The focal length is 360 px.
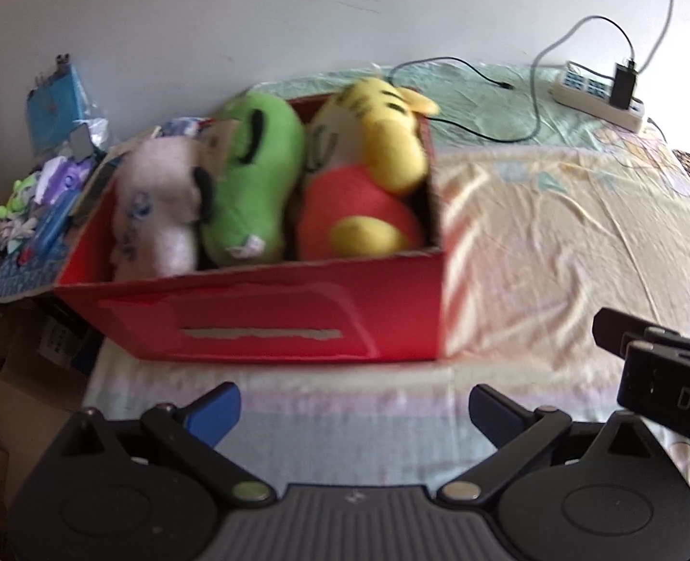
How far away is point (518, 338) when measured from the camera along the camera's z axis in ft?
0.854

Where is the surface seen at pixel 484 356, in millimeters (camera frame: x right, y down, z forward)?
(107, 58, 257)

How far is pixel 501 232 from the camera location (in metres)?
0.324

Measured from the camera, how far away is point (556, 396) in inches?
8.87

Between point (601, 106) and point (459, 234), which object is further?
point (601, 106)

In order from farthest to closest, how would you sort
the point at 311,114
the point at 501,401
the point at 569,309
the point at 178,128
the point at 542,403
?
the point at 178,128, the point at 311,114, the point at 569,309, the point at 542,403, the point at 501,401

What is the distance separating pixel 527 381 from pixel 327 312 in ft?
0.527

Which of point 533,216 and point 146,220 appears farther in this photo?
point 533,216

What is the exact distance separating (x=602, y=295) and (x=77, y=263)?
1.509ft

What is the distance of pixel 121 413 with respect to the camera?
28.2 centimetres

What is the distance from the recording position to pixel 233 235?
0.701 ft

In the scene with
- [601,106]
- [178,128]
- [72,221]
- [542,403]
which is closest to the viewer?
[542,403]

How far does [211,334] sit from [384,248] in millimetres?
143

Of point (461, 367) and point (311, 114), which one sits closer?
point (461, 367)

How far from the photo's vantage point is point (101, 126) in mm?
669

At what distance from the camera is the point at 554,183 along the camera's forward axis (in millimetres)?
350

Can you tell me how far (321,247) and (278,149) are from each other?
72 millimetres

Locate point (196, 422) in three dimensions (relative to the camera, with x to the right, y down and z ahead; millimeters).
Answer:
(-46, 43, 97)

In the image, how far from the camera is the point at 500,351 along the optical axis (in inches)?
10.13

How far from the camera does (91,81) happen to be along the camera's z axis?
0.610 metres

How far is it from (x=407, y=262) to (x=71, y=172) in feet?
2.659

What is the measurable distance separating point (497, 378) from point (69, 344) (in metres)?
1.393

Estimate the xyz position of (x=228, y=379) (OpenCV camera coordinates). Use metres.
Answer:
(-0.099, 0.083, 0.284)
